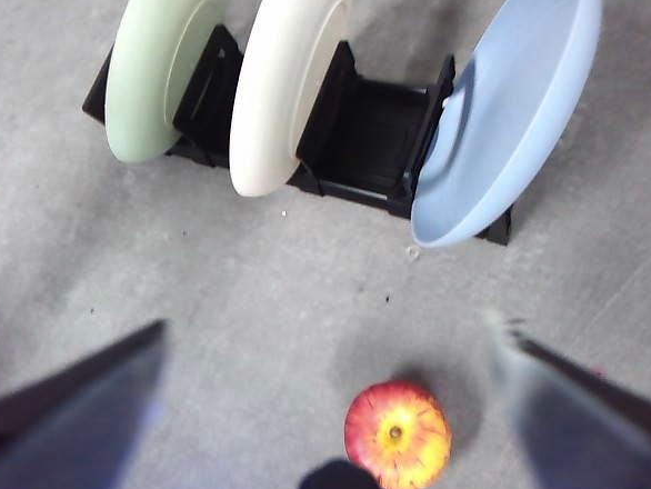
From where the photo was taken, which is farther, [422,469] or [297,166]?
[297,166]

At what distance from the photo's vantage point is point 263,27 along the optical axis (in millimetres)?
284

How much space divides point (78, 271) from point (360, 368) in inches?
12.56

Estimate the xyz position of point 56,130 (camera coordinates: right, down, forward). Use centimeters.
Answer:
(-32.1, -13.6, 60.3)

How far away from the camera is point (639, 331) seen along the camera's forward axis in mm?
347

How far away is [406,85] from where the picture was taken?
440 millimetres

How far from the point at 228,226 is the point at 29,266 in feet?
0.794

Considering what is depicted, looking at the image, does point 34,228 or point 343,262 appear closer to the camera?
point 343,262

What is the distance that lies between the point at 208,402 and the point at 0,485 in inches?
15.08

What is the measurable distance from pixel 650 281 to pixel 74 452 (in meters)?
0.380

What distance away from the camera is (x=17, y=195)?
1.943 ft

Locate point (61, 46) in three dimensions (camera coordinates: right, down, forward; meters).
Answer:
(-0.339, -0.255, 0.646)

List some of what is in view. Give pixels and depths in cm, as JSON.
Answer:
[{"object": "table", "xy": [246, 303], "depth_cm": 45.3}, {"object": "apple", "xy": [398, 435], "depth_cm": 32.5}]

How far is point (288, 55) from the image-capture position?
11.78 inches

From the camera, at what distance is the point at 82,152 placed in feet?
1.895

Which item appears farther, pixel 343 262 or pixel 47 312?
pixel 47 312

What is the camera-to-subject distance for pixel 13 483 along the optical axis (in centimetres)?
7.5

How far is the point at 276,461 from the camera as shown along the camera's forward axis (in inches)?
15.96
